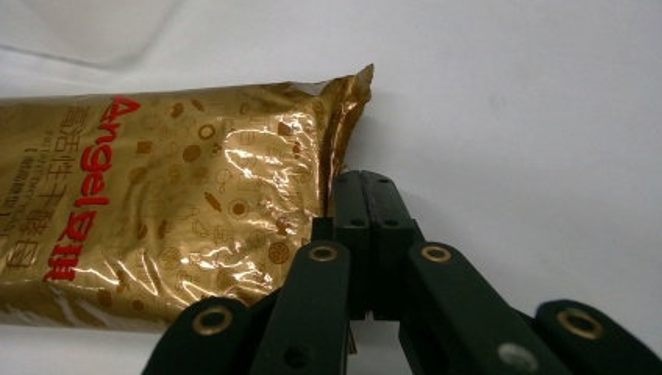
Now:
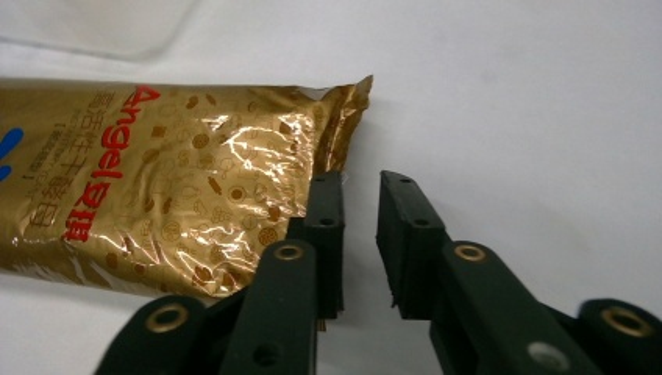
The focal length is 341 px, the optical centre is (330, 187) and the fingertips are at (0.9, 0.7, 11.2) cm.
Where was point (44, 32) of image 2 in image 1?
[5, 37]
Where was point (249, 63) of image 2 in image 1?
[234, 68]
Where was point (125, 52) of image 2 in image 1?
[97, 60]
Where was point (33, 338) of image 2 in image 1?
out of view
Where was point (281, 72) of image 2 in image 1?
[272, 72]
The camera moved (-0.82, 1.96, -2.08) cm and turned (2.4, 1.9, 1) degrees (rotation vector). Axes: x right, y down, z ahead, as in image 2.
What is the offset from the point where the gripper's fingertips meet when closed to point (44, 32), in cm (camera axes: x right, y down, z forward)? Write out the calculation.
Match in image 1: (5, 37)
Lens distortion: small
Without the rotation = (5, 37) rotated by (-2.4, -1.9, -1) degrees = (-14, 55)
Disparity in x = -14 - 44 = -58 px
Pixels from centre = -14 - 330 = -344 px
Depth = (focal length × move right - pixels from centre × move ahead) / disparity = (341 × (-0.82) - (-344) × (-2.08)) / (-58) = (-279.62 - 715.52) / (-58) = -995.14 / (-58) = 17.2 cm
Right of the camera ≈ -14.6 cm
Down from the camera ≈ -7.9 cm
From the fingertips = (right, down, depth) - fingertips = (-14.6, -7.9, 17.2) - (0.9, 0.7, 11.2) = (-15.5, -8.6, 6.0) cm
Between the fingers? no
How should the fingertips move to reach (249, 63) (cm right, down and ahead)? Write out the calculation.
Match in image 1: (234, 68)
Lens distortion: small
Without the rotation = (234, 68) rotated by (-2.4, -1.9, -1) degrees = (221, 84)
Disparity in x = 221 - 249 = -28 px
Pixels from centre = 221 - 330 = -109 px
Depth = (focal length × move right - pixels from centre × move ahead) / disparity = (341 × (-0.82) - (-109) × (-2.08)) / (-28) = (-279.62 - 226.72) / (-28) = -506.34 / (-28) = 18.1 cm
Right of the camera = (x - centre x) × depth / focal length = (249 - 330) × 18.1 / 341 = -4.3 cm
Down from the camera = (y - centre y) × depth / focal length = (63 - 187) × 18.1 / 341 = -6.6 cm
From the fingertips = (right, down, depth) - fingertips = (-4.3, -6.6, 18.1) - (0.9, 0.7, 11.2) = (-5.2, -7.3, 6.9) cm
Between the fingers? no
